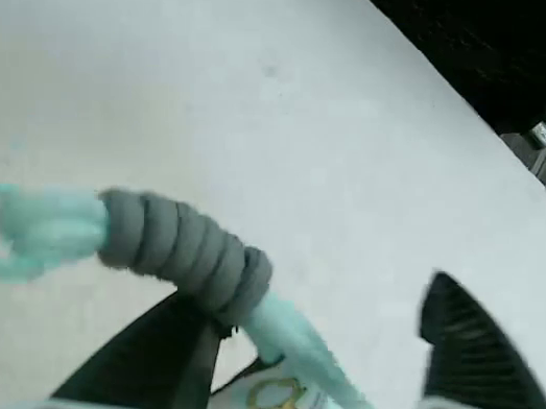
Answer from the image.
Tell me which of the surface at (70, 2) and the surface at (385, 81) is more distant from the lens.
the surface at (385, 81)
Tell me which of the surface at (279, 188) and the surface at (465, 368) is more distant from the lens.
the surface at (279, 188)
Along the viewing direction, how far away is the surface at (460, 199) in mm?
356 millimetres
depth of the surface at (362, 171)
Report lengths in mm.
330 millimetres
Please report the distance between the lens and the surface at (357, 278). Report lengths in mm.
312 millimetres
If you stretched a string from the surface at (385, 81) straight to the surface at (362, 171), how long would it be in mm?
76 millimetres
